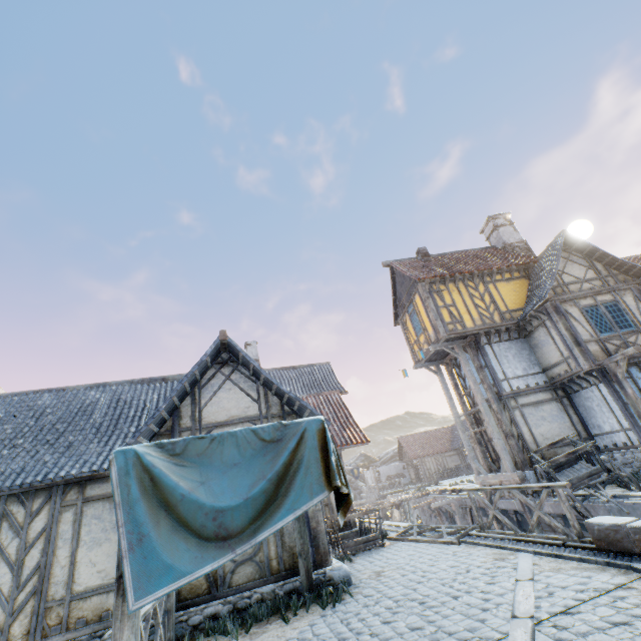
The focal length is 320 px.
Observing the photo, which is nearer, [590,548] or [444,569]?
[590,548]

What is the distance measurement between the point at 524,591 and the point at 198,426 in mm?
7423

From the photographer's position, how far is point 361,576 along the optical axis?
7.63 m

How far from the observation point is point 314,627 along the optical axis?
17.6ft

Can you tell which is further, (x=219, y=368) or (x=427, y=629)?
(x=219, y=368)

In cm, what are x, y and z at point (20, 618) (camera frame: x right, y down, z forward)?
(-591, 587, 632)

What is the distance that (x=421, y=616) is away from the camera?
16.1ft

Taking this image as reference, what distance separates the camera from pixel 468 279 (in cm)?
1623

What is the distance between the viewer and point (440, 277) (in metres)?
15.9

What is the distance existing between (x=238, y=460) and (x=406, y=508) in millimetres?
28482

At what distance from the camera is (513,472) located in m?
12.7

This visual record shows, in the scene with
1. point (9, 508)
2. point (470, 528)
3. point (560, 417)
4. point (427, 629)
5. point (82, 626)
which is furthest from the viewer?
point (560, 417)

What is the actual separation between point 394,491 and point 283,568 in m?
35.0

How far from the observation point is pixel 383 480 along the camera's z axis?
44.7 meters

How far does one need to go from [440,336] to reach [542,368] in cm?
490

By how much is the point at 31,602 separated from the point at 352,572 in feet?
22.5

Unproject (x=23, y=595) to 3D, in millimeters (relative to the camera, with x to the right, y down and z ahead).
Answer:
(-6001, 5556, 6477)

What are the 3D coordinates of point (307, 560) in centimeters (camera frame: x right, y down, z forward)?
(-27, 517, 691)

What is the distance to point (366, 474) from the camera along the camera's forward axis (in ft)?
161

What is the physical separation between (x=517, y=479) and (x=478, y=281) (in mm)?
8931

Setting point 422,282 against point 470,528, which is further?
point 422,282

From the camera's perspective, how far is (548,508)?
11406mm

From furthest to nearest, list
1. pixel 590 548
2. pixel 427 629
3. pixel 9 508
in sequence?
pixel 9 508 → pixel 590 548 → pixel 427 629
